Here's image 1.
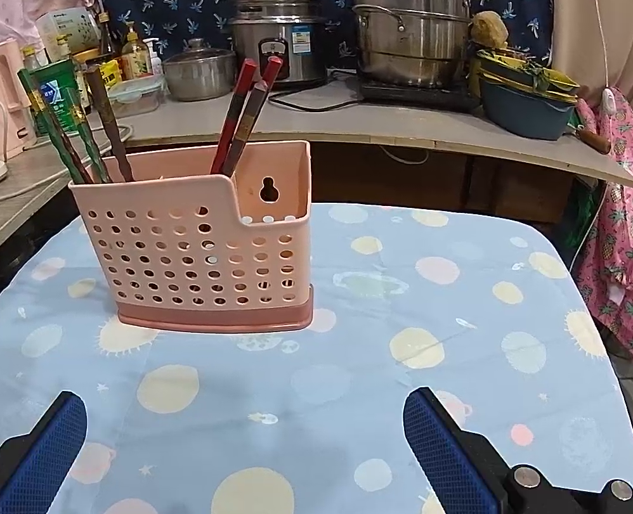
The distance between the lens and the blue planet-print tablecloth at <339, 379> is 29 centimeters.
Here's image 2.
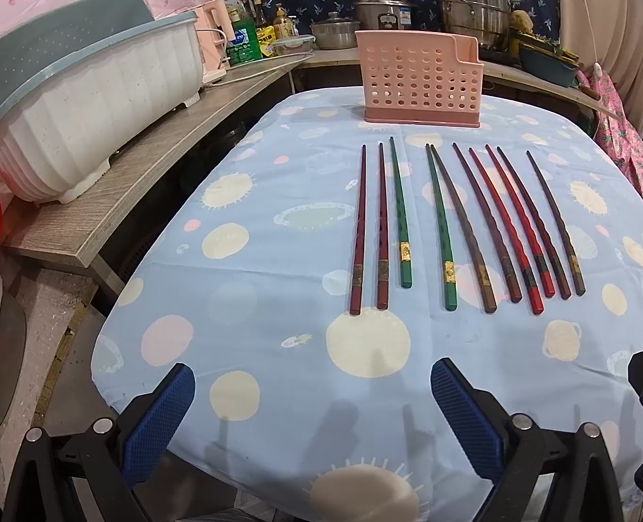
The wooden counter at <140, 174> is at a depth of 27 centimeters.
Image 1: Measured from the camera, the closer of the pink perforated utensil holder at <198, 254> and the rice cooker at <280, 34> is the pink perforated utensil holder.
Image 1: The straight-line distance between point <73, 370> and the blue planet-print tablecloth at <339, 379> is 23 centimeters.
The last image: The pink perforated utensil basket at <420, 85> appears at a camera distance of 34 centimeters.
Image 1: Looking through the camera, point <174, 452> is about 23 centimeters away.
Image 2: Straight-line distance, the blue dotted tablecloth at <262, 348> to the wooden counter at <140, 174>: 24 centimeters.
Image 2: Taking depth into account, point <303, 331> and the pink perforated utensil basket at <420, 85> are 37 centimeters apart.
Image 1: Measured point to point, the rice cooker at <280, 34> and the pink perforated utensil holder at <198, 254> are 75 centimeters apart.
